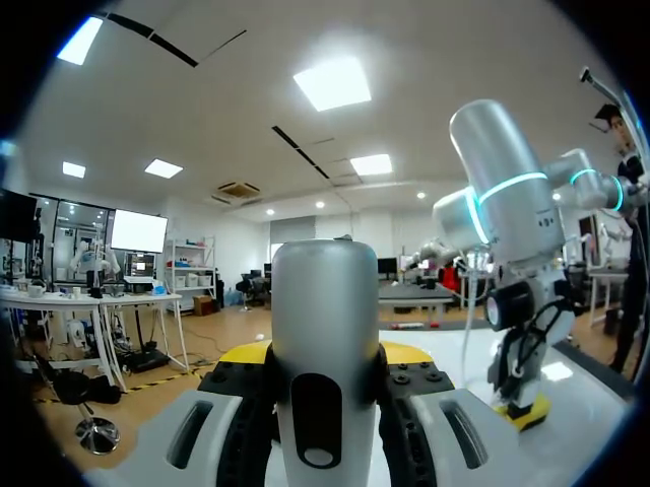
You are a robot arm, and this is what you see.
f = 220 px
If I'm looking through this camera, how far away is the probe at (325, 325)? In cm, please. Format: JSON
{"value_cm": 7.6}
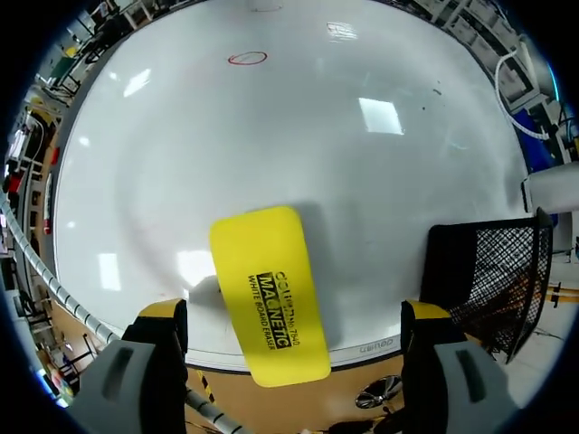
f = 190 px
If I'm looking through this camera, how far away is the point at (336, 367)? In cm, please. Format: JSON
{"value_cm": 12.0}
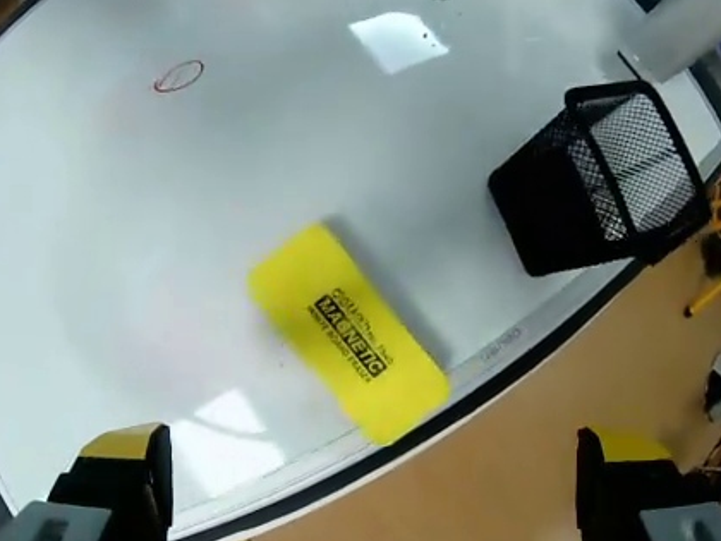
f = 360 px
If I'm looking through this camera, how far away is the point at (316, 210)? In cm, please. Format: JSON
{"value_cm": 20.4}
